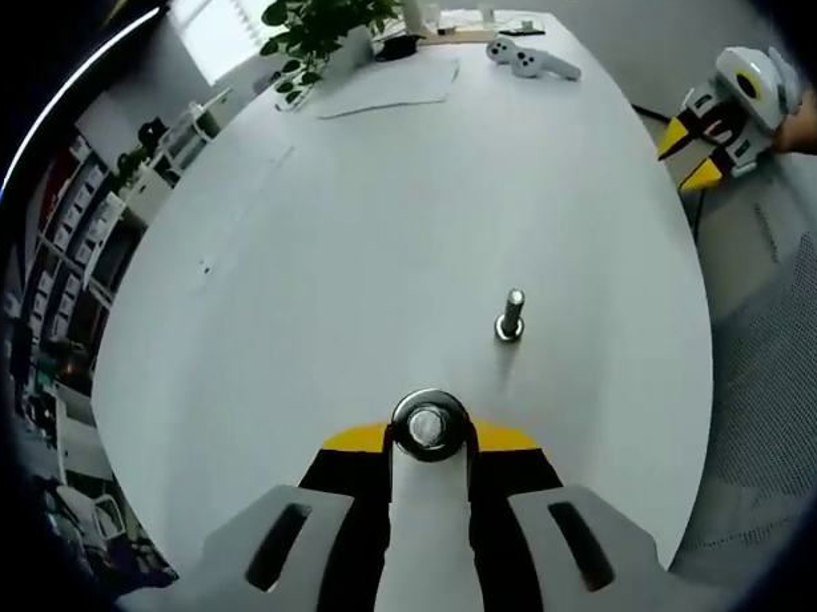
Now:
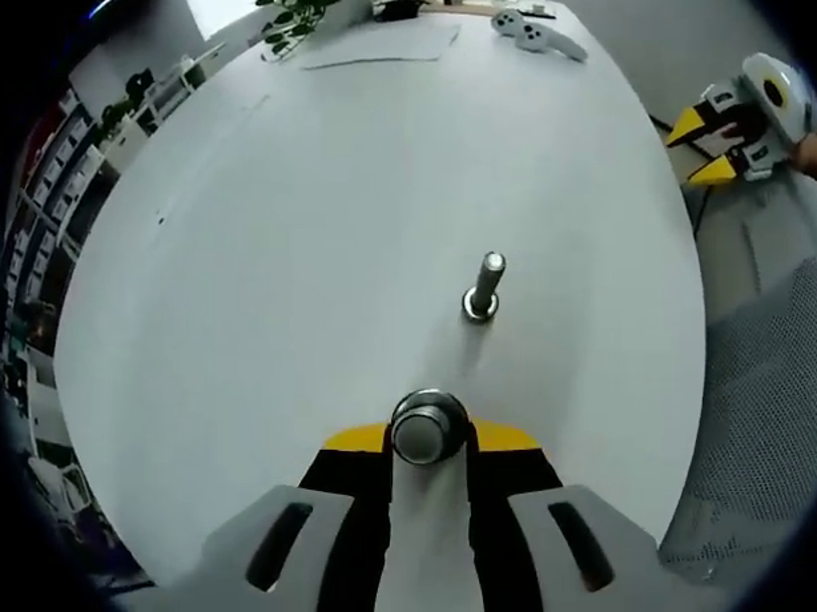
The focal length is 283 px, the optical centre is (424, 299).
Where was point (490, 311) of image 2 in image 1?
[517, 333]
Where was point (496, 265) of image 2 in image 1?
[518, 299]
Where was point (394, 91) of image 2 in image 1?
[408, 136]
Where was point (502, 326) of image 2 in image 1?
[527, 344]
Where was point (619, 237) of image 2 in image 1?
[623, 252]
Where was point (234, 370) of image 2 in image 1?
[298, 402]
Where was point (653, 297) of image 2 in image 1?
[659, 301]
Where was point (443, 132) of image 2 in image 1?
[459, 175]
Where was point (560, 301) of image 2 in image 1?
[575, 317]
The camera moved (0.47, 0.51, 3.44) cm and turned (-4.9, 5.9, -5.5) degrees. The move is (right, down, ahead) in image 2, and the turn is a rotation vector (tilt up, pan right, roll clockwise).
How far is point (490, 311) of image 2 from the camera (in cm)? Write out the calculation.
Match in image 1: (517, 333)
Lens distortion: small
With the camera's turn undone = (517, 333) rotated by (4.9, -5.9, 5.5) degrees = (483, 315)
Shift in x = 483 − 490 = -7 px, too small to triangulate
Depth by eye ≈ 15.6 cm
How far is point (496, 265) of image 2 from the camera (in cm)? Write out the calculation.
Match in image 1: (518, 299)
Lens distortion: small
With the camera's turn undone = (518, 299) rotated by (4.9, -5.9, 5.5) degrees = (488, 283)
Shift in y = 283 − 265 = 18 px
Pixels from centre = 283 − 299 = -16 px
Depth = (focal length × move down − pixels from centre × move ahead) ÷ shift = (283 × 0.51 − (-16) × 3.44) ÷ 18 = (144.33 − (-55.04)) ÷ 18 = 199.37 ÷ 18 = 11.1 cm
